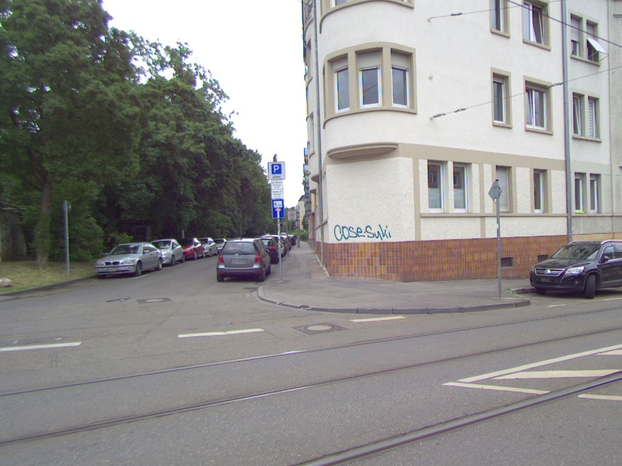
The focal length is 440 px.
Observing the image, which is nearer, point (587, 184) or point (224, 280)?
point (224, 280)

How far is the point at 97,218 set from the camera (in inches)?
1118

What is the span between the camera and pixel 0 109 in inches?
688

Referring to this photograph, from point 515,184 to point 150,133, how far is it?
2325cm

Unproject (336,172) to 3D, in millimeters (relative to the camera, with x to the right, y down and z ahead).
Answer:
(895, -1997, 14836)

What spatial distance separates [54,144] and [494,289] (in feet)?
56.2

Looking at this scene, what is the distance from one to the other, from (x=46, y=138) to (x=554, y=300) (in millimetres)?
18842

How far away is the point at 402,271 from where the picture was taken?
13702 mm

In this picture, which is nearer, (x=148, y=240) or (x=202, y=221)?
(x=148, y=240)

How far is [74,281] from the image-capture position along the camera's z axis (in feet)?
58.6

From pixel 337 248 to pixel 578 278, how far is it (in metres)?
7.42

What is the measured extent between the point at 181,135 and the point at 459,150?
20.2m

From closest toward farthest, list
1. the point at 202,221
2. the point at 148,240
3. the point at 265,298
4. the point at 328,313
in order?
the point at 328,313 → the point at 265,298 → the point at 148,240 → the point at 202,221

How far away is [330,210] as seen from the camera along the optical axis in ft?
49.2

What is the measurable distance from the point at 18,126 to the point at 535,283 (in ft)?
72.3

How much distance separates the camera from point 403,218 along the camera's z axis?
1384 centimetres

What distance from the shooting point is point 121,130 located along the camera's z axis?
1965 centimetres

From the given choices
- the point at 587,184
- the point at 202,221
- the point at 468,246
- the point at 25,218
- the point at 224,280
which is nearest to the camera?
the point at 468,246

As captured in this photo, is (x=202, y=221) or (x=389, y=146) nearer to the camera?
(x=389, y=146)

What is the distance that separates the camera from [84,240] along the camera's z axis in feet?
76.7

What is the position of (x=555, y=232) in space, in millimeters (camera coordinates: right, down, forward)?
(10231, -29, 17354)

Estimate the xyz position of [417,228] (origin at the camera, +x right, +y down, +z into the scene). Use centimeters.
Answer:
(350, -13, 1403)

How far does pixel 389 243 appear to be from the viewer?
13.9 metres
